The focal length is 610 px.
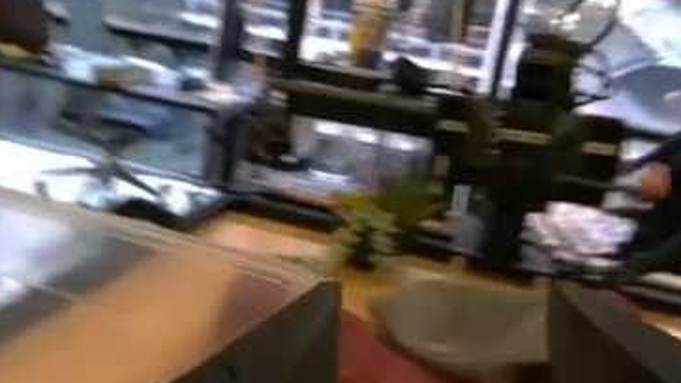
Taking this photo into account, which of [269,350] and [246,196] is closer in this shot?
[269,350]

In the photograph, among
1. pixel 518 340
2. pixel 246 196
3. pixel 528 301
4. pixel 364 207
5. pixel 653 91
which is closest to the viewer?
pixel 518 340

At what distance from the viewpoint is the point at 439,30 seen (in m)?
1.248

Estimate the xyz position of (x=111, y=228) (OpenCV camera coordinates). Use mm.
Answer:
(-120, 19, 327)

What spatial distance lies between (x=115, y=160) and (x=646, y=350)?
3.522m

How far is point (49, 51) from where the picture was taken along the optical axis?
2485 millimetres

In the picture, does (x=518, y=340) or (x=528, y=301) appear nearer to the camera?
(x=518, y=340)

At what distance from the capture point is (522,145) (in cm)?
60.9

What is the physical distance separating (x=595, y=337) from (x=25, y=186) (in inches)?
141.53

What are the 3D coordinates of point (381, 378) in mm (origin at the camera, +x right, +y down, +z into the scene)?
(28, 124, 402)

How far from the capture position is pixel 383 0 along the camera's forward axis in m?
1.654

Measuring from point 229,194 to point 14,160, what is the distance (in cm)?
330.6

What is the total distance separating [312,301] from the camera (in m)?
0.094

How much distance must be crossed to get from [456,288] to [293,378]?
43.4 centimetres

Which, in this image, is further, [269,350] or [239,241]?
[239,241]

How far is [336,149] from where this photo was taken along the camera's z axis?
9.158 feet

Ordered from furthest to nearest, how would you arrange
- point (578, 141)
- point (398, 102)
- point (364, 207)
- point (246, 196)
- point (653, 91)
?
point (653, 91)
point (398, 102)
point (246, 196)
point (364, 207)
point (578, 141)

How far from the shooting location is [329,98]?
3.842 ft

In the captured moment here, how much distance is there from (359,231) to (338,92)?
55.4 cm

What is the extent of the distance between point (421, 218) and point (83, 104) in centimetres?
303.8

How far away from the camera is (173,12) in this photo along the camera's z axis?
141.40 inches

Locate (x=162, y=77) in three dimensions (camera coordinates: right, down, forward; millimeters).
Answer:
(-653, -418, 2284)

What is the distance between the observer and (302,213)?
81.7 centimetres
